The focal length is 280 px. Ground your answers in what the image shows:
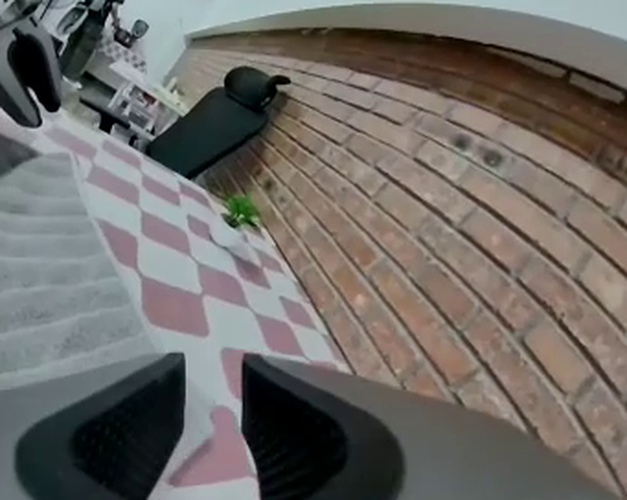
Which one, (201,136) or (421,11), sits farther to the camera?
(201,136)

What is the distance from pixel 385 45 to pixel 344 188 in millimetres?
495

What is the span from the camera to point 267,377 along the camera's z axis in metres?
0.093

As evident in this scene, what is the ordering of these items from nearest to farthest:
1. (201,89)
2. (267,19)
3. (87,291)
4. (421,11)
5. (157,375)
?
1. (157,375)
2. (87,291)
3. (421,11)
4. (267,19)
5. (201,89)

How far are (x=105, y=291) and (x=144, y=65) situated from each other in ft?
13.868

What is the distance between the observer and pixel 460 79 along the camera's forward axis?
1.862ft

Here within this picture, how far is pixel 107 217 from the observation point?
0.270 m

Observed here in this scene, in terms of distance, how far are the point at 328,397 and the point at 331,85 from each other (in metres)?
0.936

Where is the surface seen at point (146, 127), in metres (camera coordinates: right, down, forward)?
(-0.955, -0.733, 1.333)

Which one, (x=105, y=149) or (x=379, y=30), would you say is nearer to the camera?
(x=105, y=149)

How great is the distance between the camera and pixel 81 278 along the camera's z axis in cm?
18.8

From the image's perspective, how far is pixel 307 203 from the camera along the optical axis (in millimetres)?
714

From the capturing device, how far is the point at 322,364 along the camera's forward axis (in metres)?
0.441

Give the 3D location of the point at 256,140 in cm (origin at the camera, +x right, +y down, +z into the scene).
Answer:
(-19.6, -40.7, 97.1)

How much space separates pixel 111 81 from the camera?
2.610 m

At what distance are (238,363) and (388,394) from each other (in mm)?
241

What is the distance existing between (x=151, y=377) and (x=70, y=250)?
0.214 m

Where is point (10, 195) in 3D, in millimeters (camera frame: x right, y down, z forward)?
(-285, -48, 159)

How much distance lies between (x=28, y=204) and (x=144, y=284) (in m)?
0.150

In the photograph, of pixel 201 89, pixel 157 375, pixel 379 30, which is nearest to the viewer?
pixel 157 375

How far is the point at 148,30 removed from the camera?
2.673m

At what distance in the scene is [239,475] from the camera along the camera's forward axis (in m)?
0.191

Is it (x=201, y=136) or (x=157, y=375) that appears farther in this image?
(x=201, y=136)
